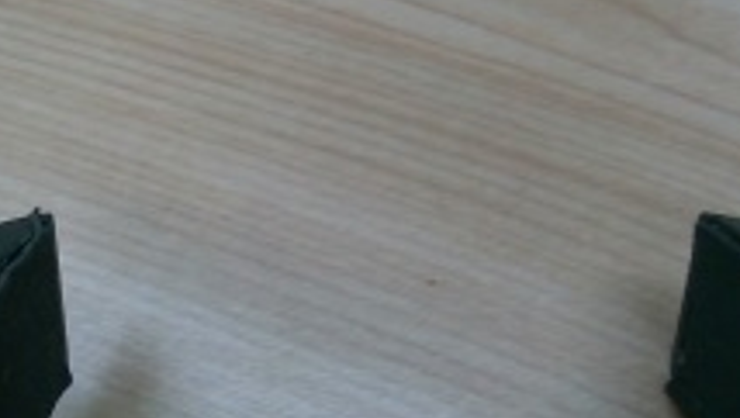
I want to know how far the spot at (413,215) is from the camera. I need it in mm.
115 millimeters.
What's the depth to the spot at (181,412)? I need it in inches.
I'd estimate 4.0 inches.
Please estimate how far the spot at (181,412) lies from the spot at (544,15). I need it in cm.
Somewhere around 8.9 centimeters.
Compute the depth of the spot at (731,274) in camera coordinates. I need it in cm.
It's 7.9 centimeters away.
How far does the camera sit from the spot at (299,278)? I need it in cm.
About 11.1 centimeters.
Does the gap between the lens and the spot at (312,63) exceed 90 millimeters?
yes
